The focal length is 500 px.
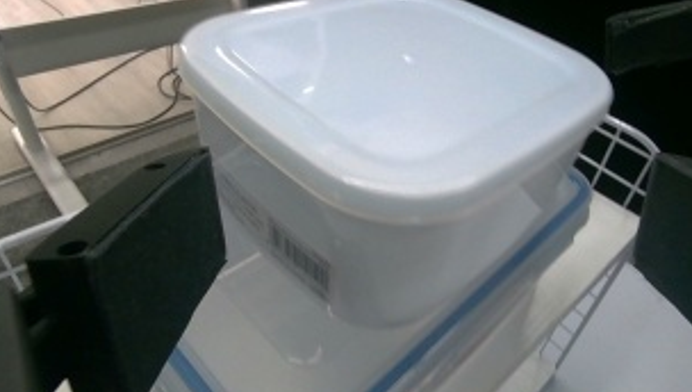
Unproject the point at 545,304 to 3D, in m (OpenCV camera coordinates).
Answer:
(0.107, 0.058, 0.256)

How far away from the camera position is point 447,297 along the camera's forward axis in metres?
0.17

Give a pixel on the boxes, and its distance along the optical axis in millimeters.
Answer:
(554,215), 208 millimeters

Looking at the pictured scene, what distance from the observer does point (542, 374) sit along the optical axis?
1.402 feet

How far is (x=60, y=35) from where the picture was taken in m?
1.49

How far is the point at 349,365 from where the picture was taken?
15.1 centimetres

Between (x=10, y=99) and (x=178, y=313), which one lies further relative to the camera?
(x=10, y=99)

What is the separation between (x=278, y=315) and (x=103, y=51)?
65.80 inches

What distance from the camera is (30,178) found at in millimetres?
1541

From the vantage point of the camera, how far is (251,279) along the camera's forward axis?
0.575 ft

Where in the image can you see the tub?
(392, 142)

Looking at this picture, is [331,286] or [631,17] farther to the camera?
[631,17]

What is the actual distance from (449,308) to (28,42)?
5.368 feet

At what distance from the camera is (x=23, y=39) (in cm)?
144.0

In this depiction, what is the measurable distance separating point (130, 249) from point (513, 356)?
20.5cm

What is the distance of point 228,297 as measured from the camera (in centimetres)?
17.0

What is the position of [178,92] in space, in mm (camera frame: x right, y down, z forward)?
(-632, -396, 1949)

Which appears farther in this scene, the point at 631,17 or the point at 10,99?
the point at 10,99
